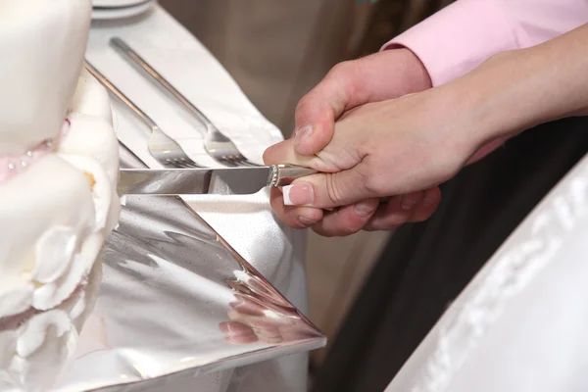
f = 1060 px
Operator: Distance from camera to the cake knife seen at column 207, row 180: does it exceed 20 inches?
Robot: Yep
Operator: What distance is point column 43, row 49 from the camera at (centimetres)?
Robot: 55.3 centimetres
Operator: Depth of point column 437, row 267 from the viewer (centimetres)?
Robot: 98.1 centimetres
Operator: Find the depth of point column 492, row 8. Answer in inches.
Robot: 31.5 inches
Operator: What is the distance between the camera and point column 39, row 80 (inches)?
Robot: 21.9 inches
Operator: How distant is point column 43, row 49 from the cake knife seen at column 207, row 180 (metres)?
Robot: 0.159 metres
